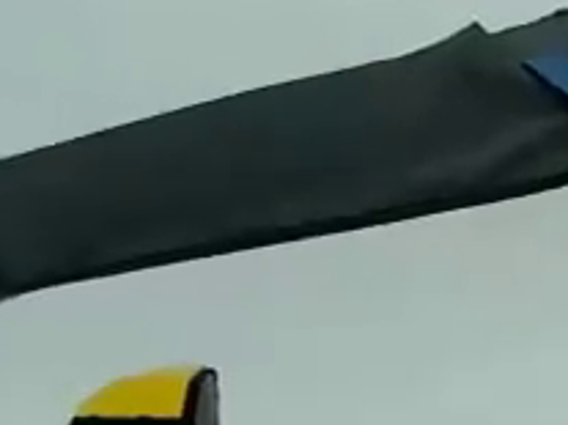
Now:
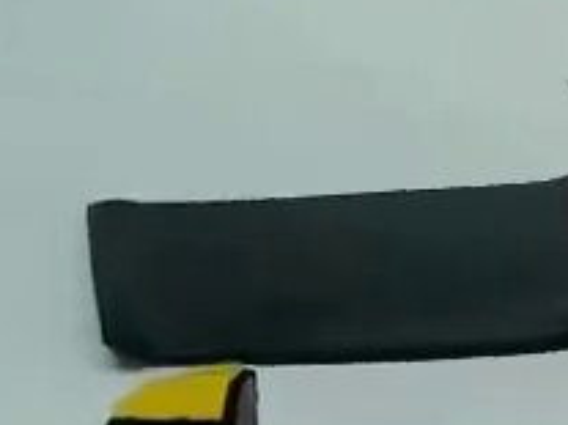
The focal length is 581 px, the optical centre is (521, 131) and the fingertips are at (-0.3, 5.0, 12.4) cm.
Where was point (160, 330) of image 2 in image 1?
[16, 264]
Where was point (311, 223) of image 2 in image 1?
[157, 139]
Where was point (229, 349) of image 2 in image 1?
[69, 268]
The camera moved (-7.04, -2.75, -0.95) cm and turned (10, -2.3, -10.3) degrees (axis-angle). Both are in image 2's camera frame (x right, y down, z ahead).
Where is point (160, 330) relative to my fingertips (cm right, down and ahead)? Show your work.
In image 1: (16, 264)
Lens distortion: too large to triangulate
Depth ≈ 16.9 cm
Right of the camera ≈ -12.9 cm
Down from the camera ≈ 7.1 cm
Offset = (right, down, depth) - fingertips = (-12.9, 7.1, 16.9) - (-0.3, 5.0, 12.4) = (-12.6, 2.1, 4.5) cm
Between the fingers? no
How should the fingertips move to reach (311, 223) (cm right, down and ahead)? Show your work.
In image 1: (157, 139)
Lens distortion: too large to triangulate
Depth ≈ 25.7 cm
Right of the camera ≈ -9.8 cm
Down from the camera ≈ 4.3 cm
Offset = (right, down, depth) - fingertips = (-9.8, 4.3, 25.7) - (-0.3, 5.0, 12.4) = (-9.5, -0.7, 13.3) cm
Between the fingers? no
